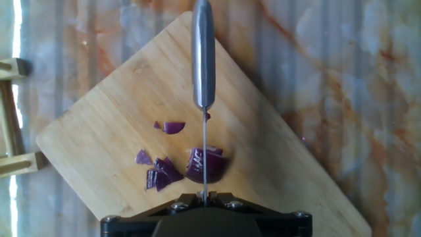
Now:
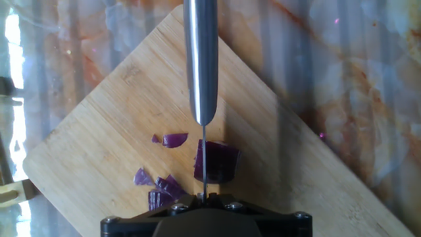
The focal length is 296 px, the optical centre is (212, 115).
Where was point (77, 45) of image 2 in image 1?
[93, 37]
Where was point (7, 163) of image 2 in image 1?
[21, 136]
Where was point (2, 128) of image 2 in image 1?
[19, 104]
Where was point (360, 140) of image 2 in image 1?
[331, 140]
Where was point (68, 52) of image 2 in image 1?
[84, 43]
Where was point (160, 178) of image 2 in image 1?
[158, 159]
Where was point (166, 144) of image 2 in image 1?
[165, 130]
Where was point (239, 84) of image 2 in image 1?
[233, 84]
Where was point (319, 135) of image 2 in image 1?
[296, 134]
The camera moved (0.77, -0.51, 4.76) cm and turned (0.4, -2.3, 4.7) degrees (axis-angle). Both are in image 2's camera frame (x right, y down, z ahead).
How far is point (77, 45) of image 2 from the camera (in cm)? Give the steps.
In image 1: (93, 37)
Lens distortion: small
Corrected for the turn = (93, 37) rotated by (-0.4, 2.3, -4.7) degrees = (101, 50)
Shift in x = 101 - 77 = 24 px
Pixels from centre = 101 - 212 = -111 px
Depth = (focal length · move right - pixels from centre · move ahead) / shift = (296 · 0.77 - (-111) · 4.76) / 24 = (227.92 - (-528.36)) / 24 = 756.28 / 24 = 31.5 cm
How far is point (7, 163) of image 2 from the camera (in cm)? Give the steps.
In image 1: (21, 136)
Lens distortion: small
Corrected for the turn = (21, 136) rotated by (-0.4, 2.3, -4.7) degrees = (40, 152)
Shift in x = 40 - 7 = 33 px
Pixels from centre = 40 - 212 = -172 px
Depth = (focal length · move right - pixels from centre · move ahead) / shift = (296 · 0.77 - (-172) · 4.76) / 33 = (227.92 - (-818.72)) / 33 = 1046.64 / 33 = 31.7 cm
